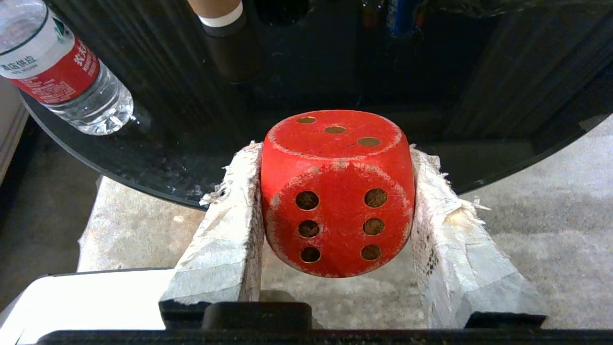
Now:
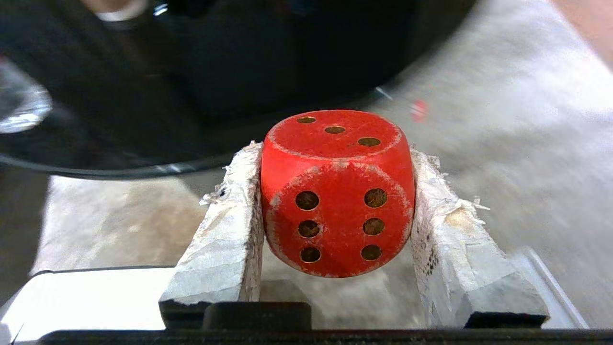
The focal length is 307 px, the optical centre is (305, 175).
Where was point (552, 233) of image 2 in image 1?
out of view
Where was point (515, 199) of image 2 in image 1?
[592, 276]
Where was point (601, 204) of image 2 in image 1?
out of view
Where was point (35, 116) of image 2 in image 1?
[121, 120]
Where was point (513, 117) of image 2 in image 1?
[604, 180]
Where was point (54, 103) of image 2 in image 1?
[141, 109]
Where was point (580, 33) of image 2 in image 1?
out of view
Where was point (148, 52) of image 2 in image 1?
[242, 68]
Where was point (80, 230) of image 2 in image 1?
[128, 209]
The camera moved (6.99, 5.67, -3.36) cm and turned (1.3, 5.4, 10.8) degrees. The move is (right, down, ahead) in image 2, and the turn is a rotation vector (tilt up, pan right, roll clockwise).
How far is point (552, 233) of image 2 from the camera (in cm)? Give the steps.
In image 1: out of view, so can't triangulate
Estimated depth ≈ 65.8 cm
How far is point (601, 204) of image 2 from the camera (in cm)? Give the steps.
In image 1: out of view, so can't triangulate
Estimated depth ≈ 67.3 cm
